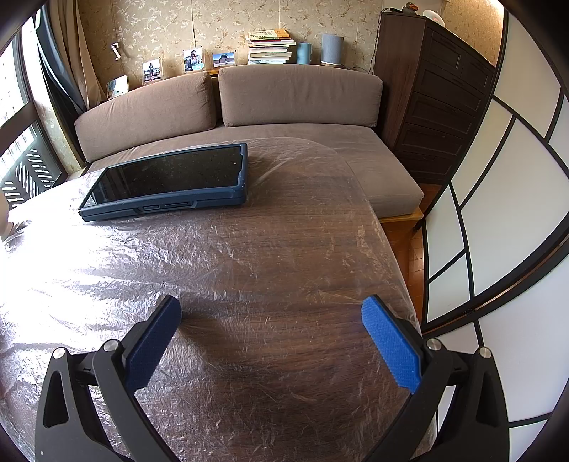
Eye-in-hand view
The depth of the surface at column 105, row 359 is 5 cm.
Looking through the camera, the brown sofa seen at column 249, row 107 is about 101 cm away.
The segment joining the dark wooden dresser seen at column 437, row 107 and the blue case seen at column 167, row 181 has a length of 151 cm.
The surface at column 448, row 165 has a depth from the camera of 122 cm.
